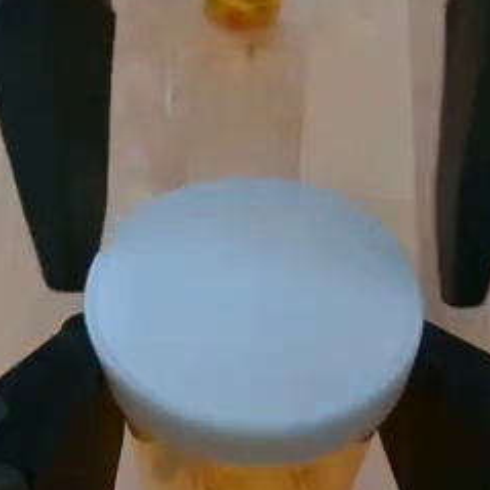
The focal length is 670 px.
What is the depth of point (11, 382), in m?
0.077
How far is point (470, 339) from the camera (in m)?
0.233
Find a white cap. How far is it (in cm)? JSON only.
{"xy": [255, 298], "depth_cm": 8.6}
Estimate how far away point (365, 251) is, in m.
0.092
